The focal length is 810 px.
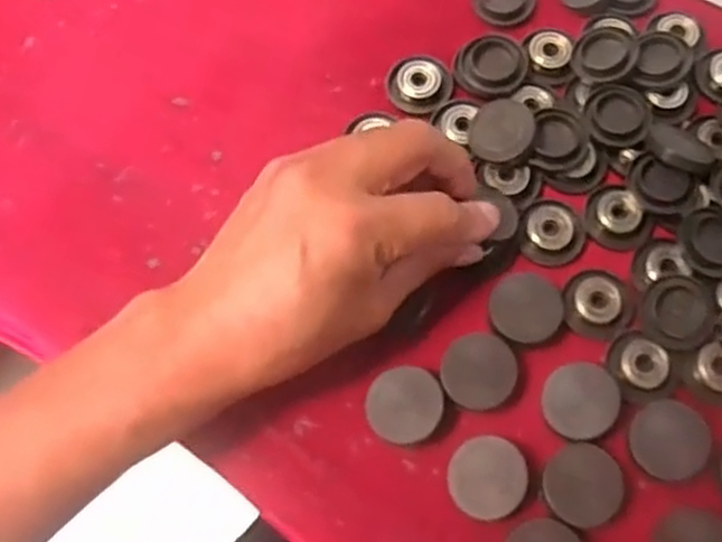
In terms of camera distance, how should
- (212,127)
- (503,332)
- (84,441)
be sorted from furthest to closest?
(212,127) > (503,332) > (84,441)

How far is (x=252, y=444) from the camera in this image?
36.4 cm

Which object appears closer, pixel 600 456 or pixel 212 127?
pixel 600 456

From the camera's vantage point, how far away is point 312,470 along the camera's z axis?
360mm

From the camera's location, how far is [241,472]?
14.21 inches

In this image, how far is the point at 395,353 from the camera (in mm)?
363

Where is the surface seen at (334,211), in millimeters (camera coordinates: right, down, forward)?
(-9, -22, 295)

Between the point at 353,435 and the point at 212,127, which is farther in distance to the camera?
the point at 212,127

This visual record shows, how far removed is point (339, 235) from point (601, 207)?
0.489 ft

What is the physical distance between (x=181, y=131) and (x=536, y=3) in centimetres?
19.7

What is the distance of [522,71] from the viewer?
15.47 inches

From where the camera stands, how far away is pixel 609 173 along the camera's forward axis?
0.387m

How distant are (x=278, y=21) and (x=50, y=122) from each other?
0.127 metres

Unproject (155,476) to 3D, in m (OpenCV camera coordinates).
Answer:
(-0.199, 0.201, 0.844)

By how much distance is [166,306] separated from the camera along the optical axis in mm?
330

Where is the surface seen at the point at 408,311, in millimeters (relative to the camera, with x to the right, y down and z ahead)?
(22, 18, 358)

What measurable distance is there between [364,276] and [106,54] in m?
0.221

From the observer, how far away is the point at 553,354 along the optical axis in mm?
361

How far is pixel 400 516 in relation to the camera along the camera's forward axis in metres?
0.349

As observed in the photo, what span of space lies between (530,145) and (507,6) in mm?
87

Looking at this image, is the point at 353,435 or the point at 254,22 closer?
the point at 353,435

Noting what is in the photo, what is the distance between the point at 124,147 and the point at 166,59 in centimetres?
5.4

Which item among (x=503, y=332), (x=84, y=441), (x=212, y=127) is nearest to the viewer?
(x=84, y=441)
